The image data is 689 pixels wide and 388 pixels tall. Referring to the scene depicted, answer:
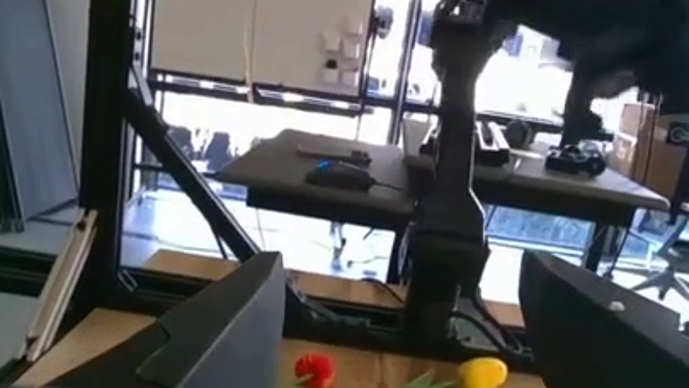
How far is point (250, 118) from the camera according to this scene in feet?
10.304

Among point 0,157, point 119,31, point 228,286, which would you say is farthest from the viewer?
point 0,157

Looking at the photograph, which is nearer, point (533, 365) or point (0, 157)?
point (533, 365)

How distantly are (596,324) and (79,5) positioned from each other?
327.2 cm

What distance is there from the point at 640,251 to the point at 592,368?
11.785 ft

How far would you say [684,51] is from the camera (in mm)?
282

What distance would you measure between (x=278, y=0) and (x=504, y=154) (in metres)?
2.204

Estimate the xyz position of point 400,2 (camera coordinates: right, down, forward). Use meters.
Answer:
(0.303, -1.028, 2.933)

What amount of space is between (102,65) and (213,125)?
2709 millimetres

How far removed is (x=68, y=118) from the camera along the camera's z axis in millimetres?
3130

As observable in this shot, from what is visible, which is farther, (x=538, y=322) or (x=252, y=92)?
(x=252, y=92)

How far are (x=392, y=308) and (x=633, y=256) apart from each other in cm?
308.6

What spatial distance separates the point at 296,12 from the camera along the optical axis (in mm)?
2906

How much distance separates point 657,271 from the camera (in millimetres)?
3183

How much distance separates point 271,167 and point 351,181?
15.9cm

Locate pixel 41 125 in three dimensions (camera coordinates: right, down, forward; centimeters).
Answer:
(-162.0, -37.0, 297.9)

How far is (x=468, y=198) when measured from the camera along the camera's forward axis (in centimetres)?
57.3

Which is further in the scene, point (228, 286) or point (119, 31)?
point (119, 31)

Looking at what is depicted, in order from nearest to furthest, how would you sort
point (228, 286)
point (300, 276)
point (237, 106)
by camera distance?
1. point (228, 286)
2. point (300, 276)
3. point (237, 106)

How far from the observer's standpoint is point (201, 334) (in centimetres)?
7.1

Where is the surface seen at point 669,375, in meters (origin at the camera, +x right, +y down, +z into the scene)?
(0.037, 0.021, 0.063)

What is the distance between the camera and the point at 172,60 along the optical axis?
10.043 ft

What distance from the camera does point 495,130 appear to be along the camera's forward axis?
1126mm
